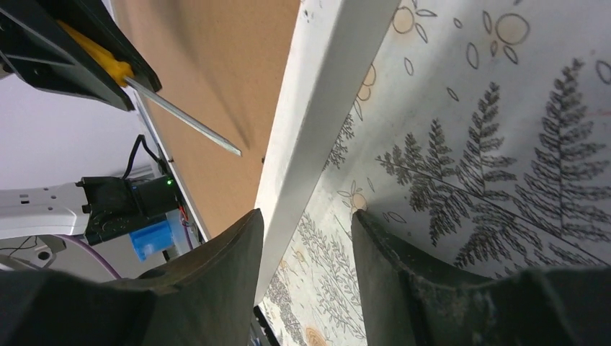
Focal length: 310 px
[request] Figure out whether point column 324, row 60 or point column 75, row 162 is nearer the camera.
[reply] point column 324, row 60
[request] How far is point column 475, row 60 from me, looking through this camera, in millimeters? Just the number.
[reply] 86
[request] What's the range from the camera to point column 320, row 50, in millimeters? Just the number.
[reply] 101
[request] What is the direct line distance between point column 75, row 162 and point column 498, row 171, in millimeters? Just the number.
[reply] 895
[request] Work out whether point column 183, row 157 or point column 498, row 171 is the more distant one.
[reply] point column 183, row 157
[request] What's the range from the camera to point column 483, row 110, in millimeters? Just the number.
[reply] 89
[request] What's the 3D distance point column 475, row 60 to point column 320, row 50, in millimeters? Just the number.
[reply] 46
